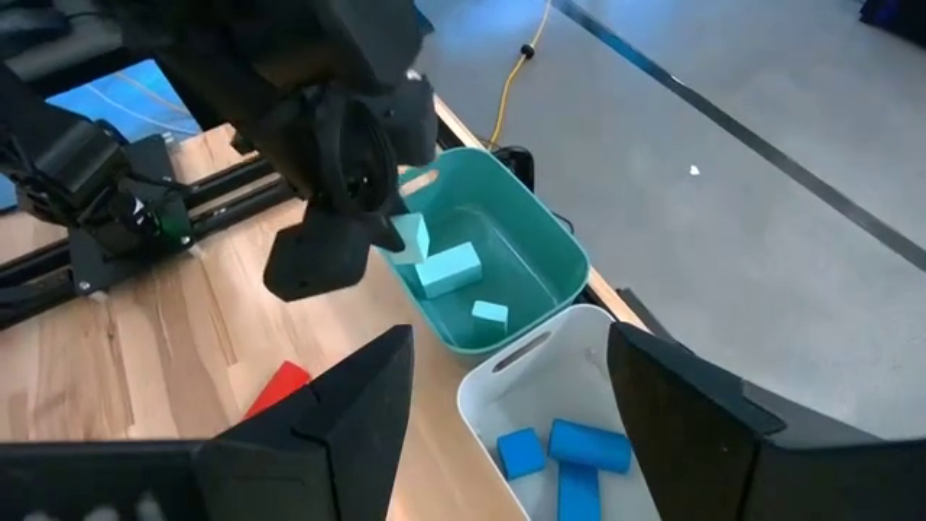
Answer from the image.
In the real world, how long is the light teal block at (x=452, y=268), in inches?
roughly 2.4in
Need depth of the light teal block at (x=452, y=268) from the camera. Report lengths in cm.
roughly 45.3cm
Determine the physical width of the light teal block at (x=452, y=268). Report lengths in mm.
roughly 38mm
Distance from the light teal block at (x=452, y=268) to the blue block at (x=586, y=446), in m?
roughly 0.196m
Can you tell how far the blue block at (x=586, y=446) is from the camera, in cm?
roughly 36.5cm
